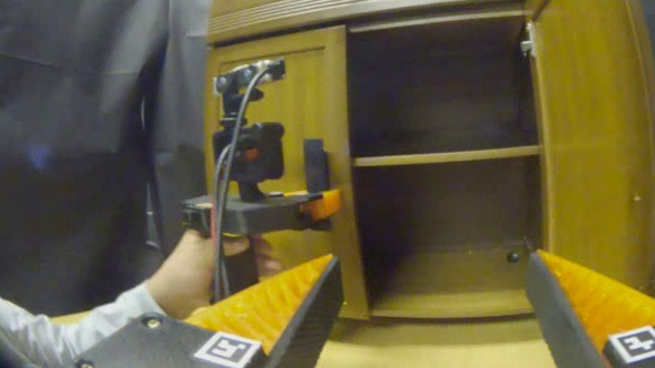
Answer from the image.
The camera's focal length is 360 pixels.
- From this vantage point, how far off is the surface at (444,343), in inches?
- 20.8 in
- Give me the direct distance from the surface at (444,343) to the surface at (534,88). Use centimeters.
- 48.7 cm
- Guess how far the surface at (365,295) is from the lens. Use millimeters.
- 525 mm
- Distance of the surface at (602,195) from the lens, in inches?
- 8.4 in
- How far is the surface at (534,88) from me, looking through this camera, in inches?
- 15.6 in
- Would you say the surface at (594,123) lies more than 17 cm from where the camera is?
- Yes
